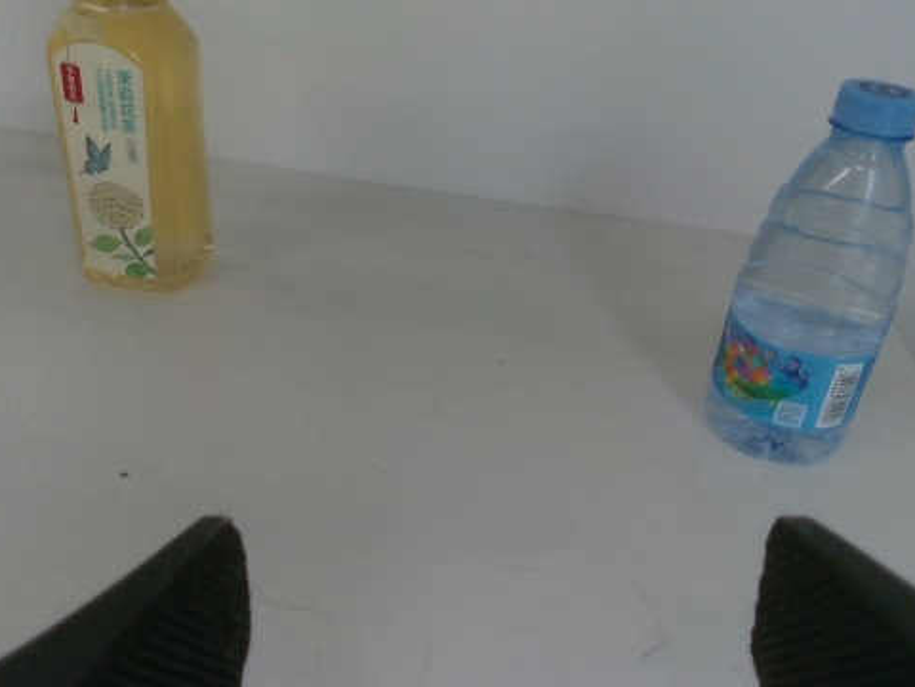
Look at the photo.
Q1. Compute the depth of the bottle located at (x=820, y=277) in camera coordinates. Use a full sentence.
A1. The bottle located at (x=820, y=277) appears at a camera distance of 35.4 cm.

